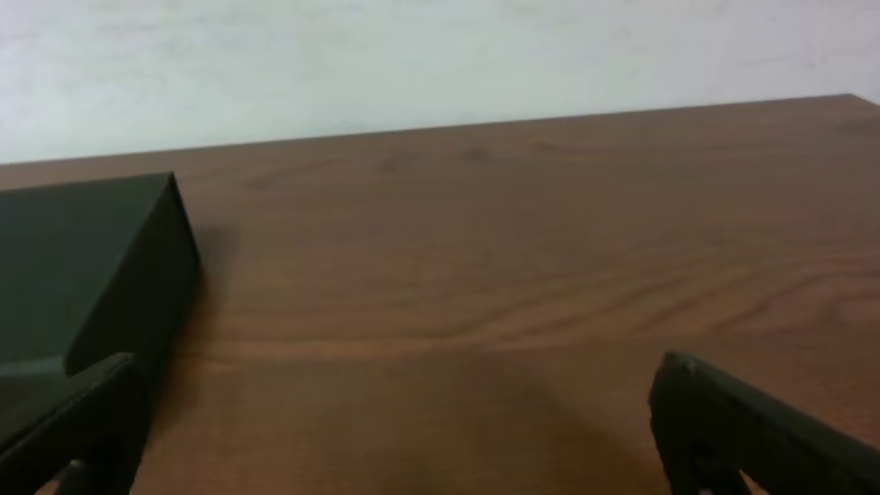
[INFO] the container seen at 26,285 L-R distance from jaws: 19.2 centimeters left
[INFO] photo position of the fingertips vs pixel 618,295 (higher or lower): lower
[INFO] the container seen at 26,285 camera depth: 27.1 centimeters
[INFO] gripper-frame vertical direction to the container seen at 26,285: down
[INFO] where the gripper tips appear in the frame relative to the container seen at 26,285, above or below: below
